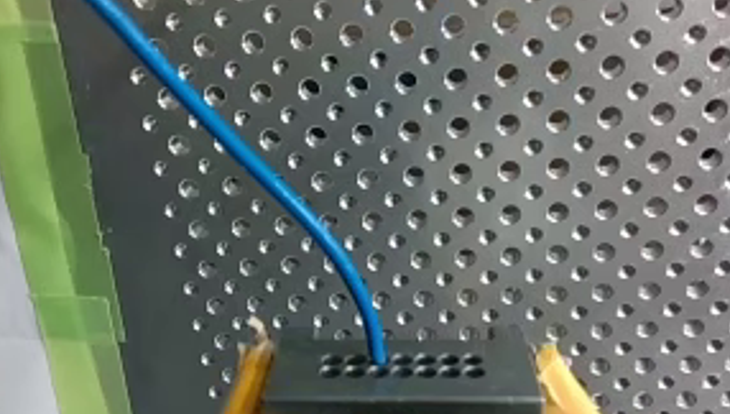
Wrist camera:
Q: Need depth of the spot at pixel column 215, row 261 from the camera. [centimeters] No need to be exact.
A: 36
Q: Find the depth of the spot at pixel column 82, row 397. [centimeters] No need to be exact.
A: 40
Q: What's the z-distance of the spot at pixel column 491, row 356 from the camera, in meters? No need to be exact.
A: 0.12
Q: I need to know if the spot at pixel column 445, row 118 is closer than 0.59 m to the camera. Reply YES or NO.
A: YES
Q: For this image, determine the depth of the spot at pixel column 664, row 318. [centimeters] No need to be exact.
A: 34
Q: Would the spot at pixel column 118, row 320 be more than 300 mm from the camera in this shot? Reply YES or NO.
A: YES
